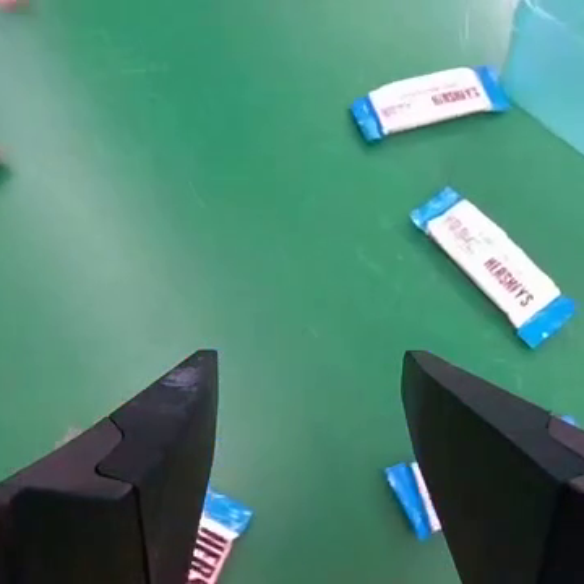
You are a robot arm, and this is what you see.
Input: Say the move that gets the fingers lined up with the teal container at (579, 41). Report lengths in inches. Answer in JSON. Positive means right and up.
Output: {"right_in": 5.7, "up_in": 3.2}
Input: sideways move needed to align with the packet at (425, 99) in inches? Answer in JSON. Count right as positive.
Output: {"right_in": 3.3}
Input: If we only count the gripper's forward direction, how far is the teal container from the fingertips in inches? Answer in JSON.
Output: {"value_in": 7.9}
